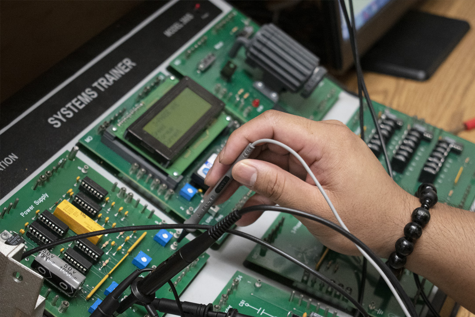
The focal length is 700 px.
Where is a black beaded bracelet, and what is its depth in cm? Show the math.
Pixel: (414, 227)
Opposite edges: (393, 271), (432, 185)
Size in pixels = √((432 − 393)² + (271 − 185)²) = 94 px
Real size ≈ 6.1 cm
Distance = focal length × real size ÷ size in pixels = 700 × 6.1 ÷ 94 = 45.4 cm
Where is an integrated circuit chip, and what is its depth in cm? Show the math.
Pixel: (53, 223)
Opposite edges: (39, 214), (65, 232)
Size in pixels = √((65 − 39)² + (232 − 214)²) = 32 px
Real size ≈ 2.0 cm
Distance = focal length × real size ÷ size in pixels = 700 × 2.0 ÷ 32 = 43.8 cm
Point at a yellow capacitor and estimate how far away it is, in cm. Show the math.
Pixel: (77, 220)
Opposite edges: (57, 205), (100, 237)
Size in pixels = √((100 − 57)² + (237 − 205)²) = 54 px
Real size ≈ 3.5 cm
Distance = focal length × real size ÷ size in pixels = 700 × 3.5 ÷ 54 = 45.4 cm
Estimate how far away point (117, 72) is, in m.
0.542
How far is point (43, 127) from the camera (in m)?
0.499
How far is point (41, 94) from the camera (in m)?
0.513
